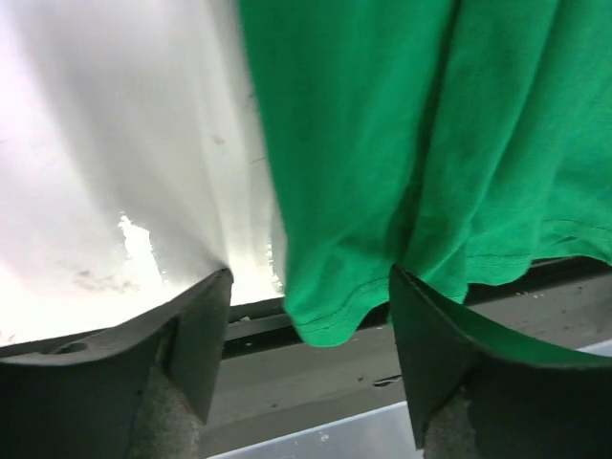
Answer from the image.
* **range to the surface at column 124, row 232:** 12.3 centimeters
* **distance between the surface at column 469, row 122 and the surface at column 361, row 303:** 9.0 centimeters
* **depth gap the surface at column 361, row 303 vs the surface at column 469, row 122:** 5.1 centimeters
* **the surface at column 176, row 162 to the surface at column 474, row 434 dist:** 10.2 centimeters
